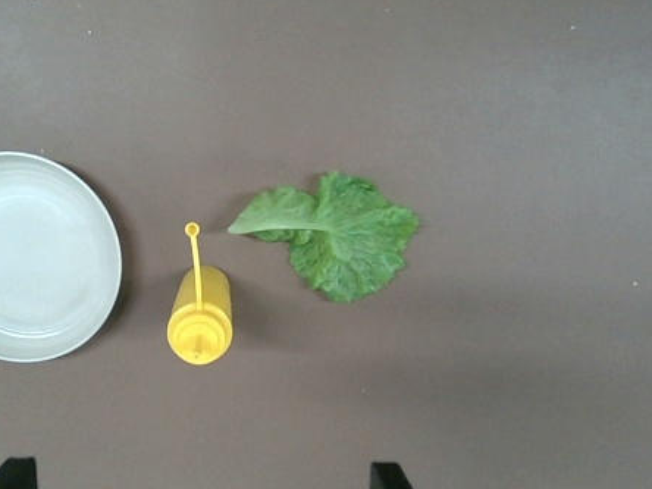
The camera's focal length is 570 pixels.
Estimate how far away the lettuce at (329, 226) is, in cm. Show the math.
Actual size ~ 13.9 cm
Opposite edges: (276, 190), (397, 272)
Apparent size = sqrt((397 - 276)**2 + (272 - 190)**2) = 146 px
Distance from the camera = focal length * actual size / apparent size = 570 * 13.9 / 146 = 54.3 cm
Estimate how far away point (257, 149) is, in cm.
52.7
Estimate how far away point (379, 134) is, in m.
0.523
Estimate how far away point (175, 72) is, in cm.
51.3
